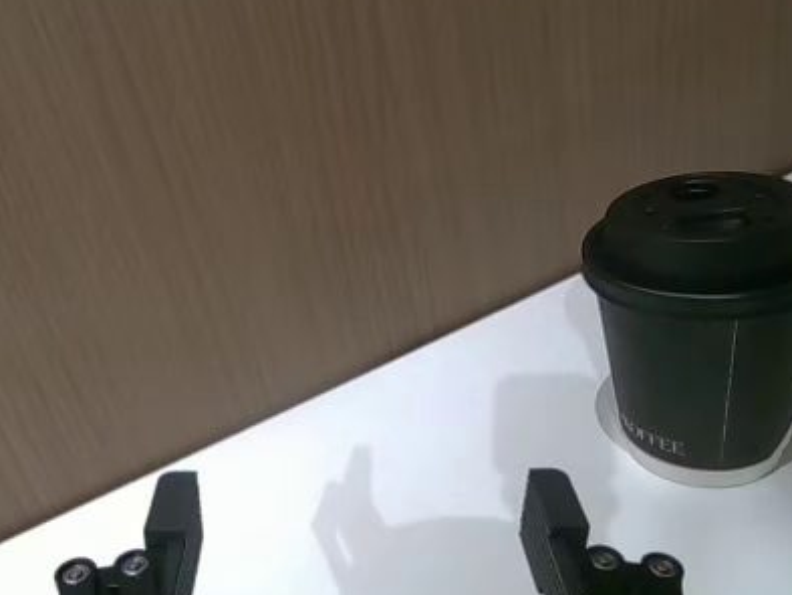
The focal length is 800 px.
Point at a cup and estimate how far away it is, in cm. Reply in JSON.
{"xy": [718, 331], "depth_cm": 26.4}
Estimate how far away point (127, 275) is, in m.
0.359
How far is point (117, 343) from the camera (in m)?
0.369
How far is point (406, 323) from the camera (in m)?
0.443
